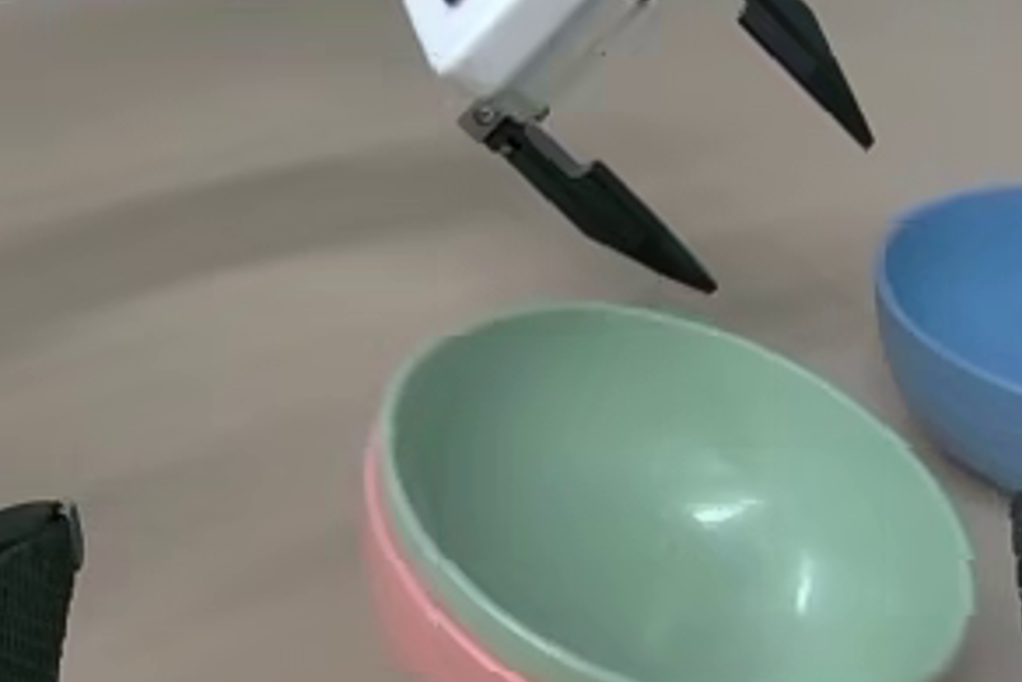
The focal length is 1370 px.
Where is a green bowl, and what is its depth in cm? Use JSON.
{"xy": [642, 505], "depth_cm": 35.1}
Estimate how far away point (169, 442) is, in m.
0.424
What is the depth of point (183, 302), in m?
0.485
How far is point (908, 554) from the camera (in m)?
0.308
